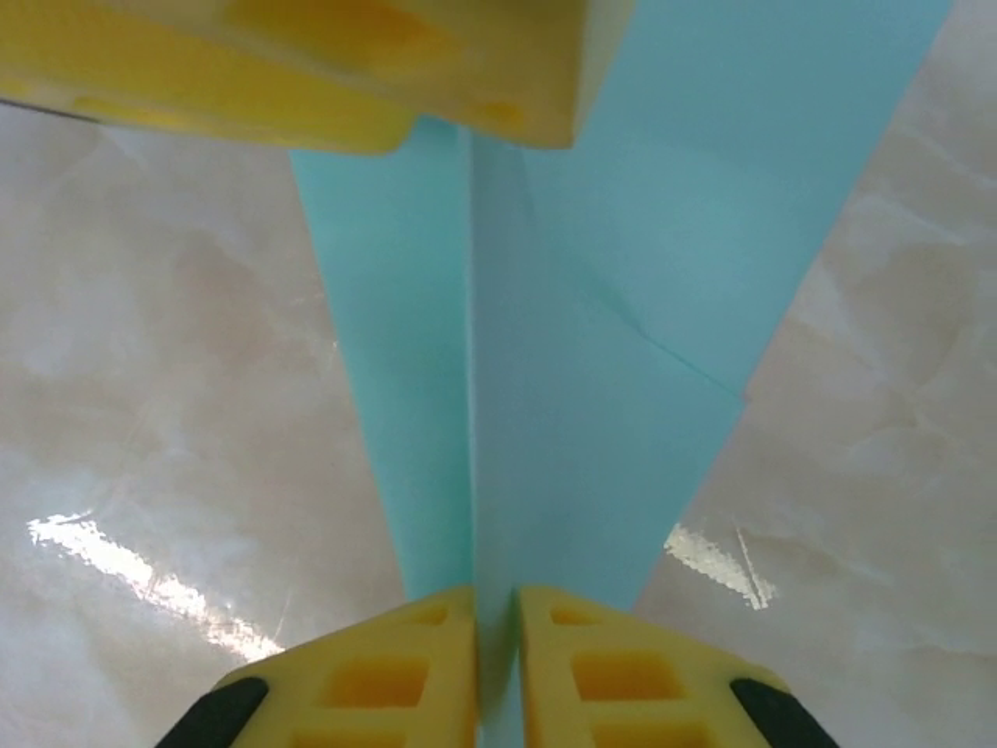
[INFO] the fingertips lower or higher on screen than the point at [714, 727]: Higher
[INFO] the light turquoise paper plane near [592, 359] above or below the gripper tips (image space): Above
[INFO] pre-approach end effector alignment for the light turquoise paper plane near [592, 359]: Right 1.6 centimeters / up 2.8 centimeters
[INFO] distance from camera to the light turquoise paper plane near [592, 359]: 11.0 centimeters
